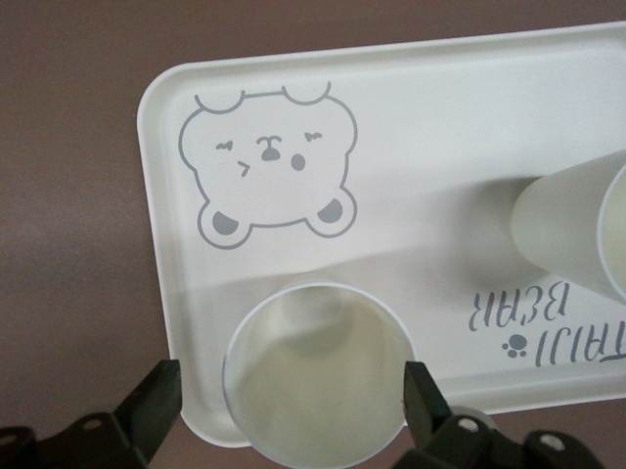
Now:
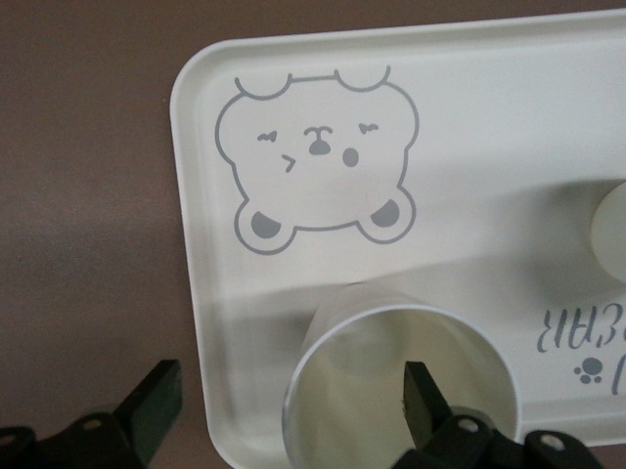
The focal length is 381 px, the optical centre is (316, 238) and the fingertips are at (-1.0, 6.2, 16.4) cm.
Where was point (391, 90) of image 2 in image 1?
[332, 103]
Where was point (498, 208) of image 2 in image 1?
[430, 204]
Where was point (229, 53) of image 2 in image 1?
[189, 74]
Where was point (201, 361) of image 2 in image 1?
[170, 347]
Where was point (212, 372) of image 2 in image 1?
[181, 356]
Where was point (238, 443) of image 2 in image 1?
[206, 418]
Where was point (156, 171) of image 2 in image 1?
[128, 177]
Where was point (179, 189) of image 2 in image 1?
[147, 193]
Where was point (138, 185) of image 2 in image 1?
[112, 190]
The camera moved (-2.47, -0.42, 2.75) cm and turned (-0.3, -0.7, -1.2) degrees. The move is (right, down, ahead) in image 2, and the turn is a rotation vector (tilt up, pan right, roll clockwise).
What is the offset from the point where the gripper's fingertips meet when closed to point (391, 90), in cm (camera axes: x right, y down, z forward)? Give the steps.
Match in image 1: (332, 103)
Lens distortion: small
Corrected for the turn = (332, 103) rotated by (0.3, 0.7, 1.2) degrees = (340, 101)
Disparity in x = 340 - 391 = -51 px
Pixels from centre = 340 - 316 = 24 px
Depth = (focal length × move right - pixels from centre × move ahead) / disparity = (381 × (-2.47) - 24 × 2.75) / (-51) = (-941.07 - 66) / (-51) = -1007.07 / (-51) = 19.7 cm
Right of the camera = (x - centre x) × depth / focal length = (391 - 316) × 19.7 / 381 = 3.9 cm
Down from the camera = (y - centre y) × depth / focal length = (90 - 238) × 19.7 / 381 = -7.7 cm
From the fingertips = (right, down, depth) - fingertips = (3.9, -7.7, 19.7) - (-1.0, 6.2, 16.4) = (4.9, -13.9, 3.3) cm
Between the fingers? no
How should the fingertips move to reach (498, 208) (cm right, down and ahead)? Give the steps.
Match in image 1: (430, 204)
Lens distortion: small
Corrected for the turn = (430, 204) rotated by (0.3, 0.7, 1.2) degrees = (436, 204)
Disparity in x = 436 - 498 = -62 px
Pixels from centre = 436 - 316 = 120 px
Depth = (focal length × move right - pixels from centre × move ahead) / disparity = (381 × (-2.47) - 120 × 2.75) / (-62) = (-941.07 - 330) / (-62) = -1271.07 / (-62) = 20.5 cm
Right of the camera = (x - centre x) × depth / focal length = (498 - 316) × 20.5 / 381 = 9.8 cm
Down from the camera = (y - centre y) × depth / focal length = (208 - 238) × 20.5 / 381 = -1.6 cm
From the fingertips = (right, down, depth) - fingertips = (9.8, -1.6, 20.5) - (-1.0, 6.2, 16.4) = (10.8, -7.8, 4.1) cm
Between the fingers? no
